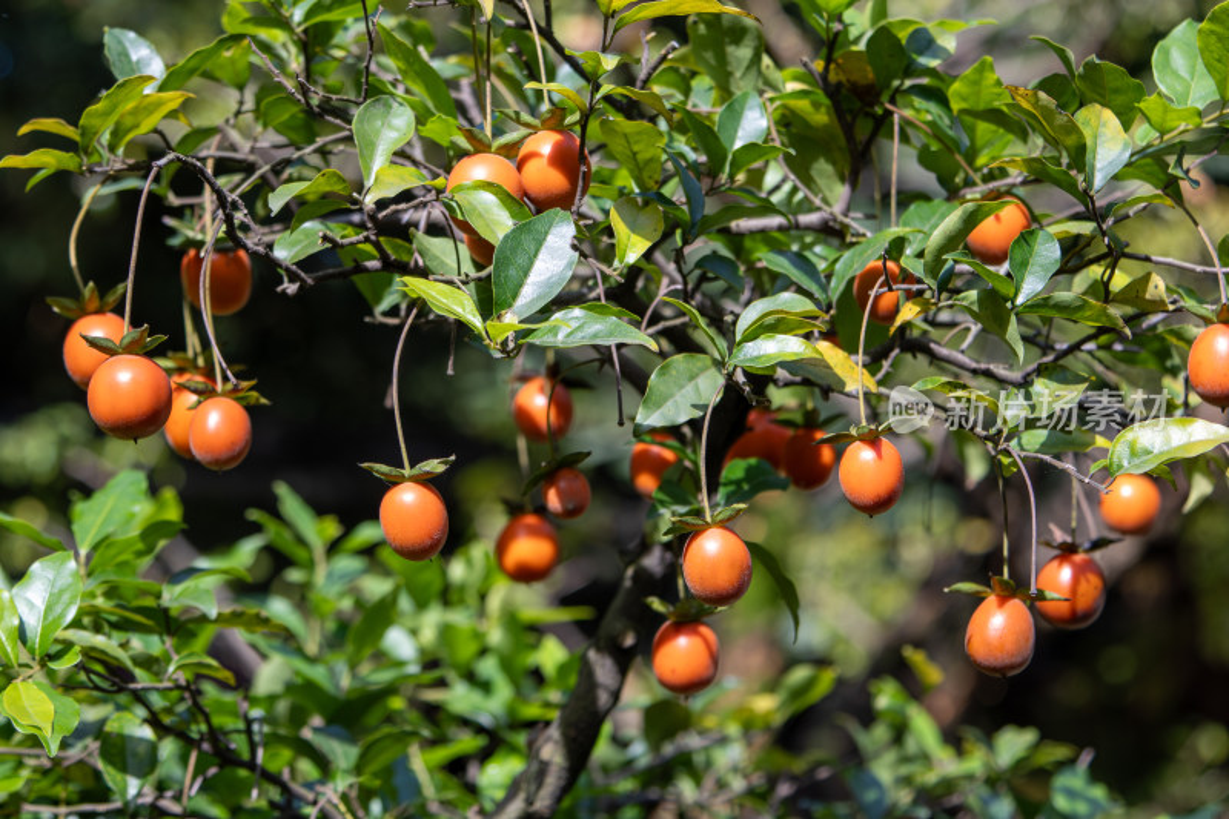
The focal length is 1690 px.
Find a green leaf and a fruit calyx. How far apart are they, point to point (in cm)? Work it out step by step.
Green leaf: pixel (587, 329), depth: about 53.5 cm
Fruit calyx: pixel (410, 472), depth: about 57.0 cm
Offset in the image plane: about 7.6 cm
Depth offset = 57.0 - 53.5 = 3.5 cm
Distance = sqrt(offset in the image plane^2 + depth offset^2) = sqrt(7.6^2 + 3.5^2) = 8.4 cm
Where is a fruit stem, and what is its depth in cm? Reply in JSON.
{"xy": [137, 237], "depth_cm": 55.1}
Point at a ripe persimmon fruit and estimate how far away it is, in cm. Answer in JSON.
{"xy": [182, 412], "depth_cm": 62.8}
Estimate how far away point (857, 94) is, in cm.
65.8
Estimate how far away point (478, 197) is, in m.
0.549
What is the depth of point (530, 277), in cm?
54.6
